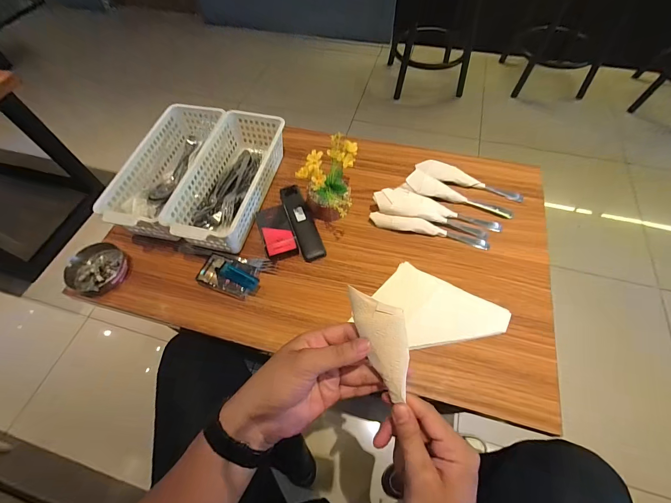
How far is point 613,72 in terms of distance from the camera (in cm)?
139.0

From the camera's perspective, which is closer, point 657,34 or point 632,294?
point 632,294

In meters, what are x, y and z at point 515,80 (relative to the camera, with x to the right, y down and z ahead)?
(0.869, -0.823, 1.479)

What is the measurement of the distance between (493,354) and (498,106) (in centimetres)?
143.2

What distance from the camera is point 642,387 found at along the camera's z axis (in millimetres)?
931

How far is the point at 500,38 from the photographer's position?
1577 millimetres

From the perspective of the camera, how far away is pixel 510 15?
1502mm

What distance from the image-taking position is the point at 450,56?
5.101ft

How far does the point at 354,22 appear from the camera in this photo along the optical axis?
77.42 inches

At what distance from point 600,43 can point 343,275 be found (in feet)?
5.76

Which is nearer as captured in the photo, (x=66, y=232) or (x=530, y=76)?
(x=66, y=232)

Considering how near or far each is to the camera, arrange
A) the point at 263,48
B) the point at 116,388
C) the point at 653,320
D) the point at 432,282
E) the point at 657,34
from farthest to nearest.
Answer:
the point at 263,48 > the point at 657,34 > the point at 116,388 > the point at 653,320 > the point at 432,282

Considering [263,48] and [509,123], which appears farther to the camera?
[263,48]

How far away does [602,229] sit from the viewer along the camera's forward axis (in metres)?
1.10

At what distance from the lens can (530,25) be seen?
4.810ft

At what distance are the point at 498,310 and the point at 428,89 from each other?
139.8 centimetres

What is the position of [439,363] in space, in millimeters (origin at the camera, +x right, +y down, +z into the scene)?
(154, 165, 453)

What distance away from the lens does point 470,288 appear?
509mm

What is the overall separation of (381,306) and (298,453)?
1.972ft

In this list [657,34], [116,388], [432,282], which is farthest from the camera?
[657,34]

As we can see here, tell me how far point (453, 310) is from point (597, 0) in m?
1.77

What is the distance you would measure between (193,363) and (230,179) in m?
0.35

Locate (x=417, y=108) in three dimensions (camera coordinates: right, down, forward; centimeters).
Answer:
(42.4, -73.9, 158.8)
